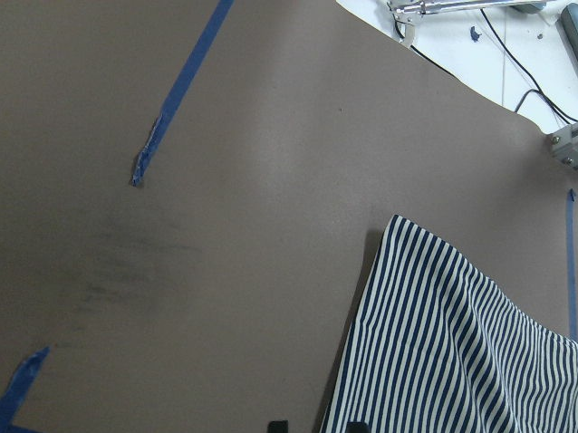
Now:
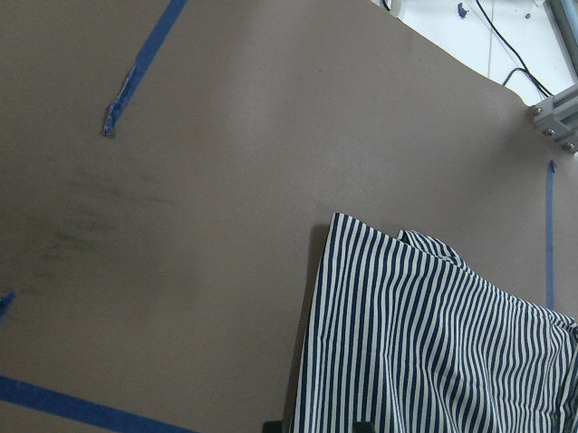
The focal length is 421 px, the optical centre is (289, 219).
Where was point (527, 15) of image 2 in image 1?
[540, 36]
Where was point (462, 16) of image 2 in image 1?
[475, 40]
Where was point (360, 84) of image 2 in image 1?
[378, 121]
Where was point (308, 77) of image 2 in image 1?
[328, 116]
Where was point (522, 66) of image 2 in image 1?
[536, 87]
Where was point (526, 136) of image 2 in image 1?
[545, 165]
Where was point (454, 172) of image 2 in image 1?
[474, 205]
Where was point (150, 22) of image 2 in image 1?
[175, 69]
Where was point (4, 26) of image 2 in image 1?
[36, 81]
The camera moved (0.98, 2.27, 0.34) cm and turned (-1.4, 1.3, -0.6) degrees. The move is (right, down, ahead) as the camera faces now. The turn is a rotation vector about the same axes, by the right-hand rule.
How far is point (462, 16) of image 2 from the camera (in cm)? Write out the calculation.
In image 1: (475, 40)
Lens distortion: small
With the camera's turn undone = (475, 40) rotated by (1.4, -1.3, 0.6) degrees = (468, 31)
Disparity in y = 31 - 16 = 15 px
Pixels from centre = 31 - 219 = -188 px
Depth = (focal length × move down - pixels from centre × move ahead) / disparity = (421 × 2.27 - (-188) × 0.34) / 15 = (955.67 - (-63.92)) / 15 = 1019.59 / 15 = 68.0 cm
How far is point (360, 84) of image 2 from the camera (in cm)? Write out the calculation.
In image 1: (378, 121)
Lens distortion: small
With the camera's turn undone = (378, 121) rotated by (1.4, -1.3, 0.6) degrees = (370, 111)
Disparity in y = 111 - 84 = 27 px
Pixels from centre = 111 - 219 = -108 px
Depth = (focal length × move down - pixels from centre × move ahead) / disparity = (421 × 2.27 - (-108) × 0.34) / 27 = (955.67 - (-36.72)) / 27 = 992.39 / 27 = 36.8 cm
